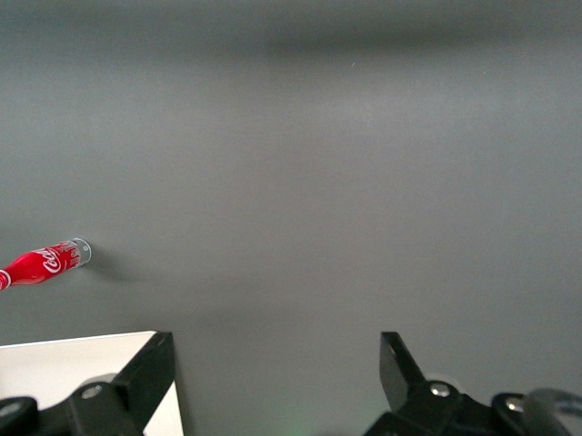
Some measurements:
**Point 104,27: less than 1 metre from camera?**
yes

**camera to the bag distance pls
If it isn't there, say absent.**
absent

**So which is further, point 526,348 or the bottle? If it isn't there, say absent.**
point 526,348

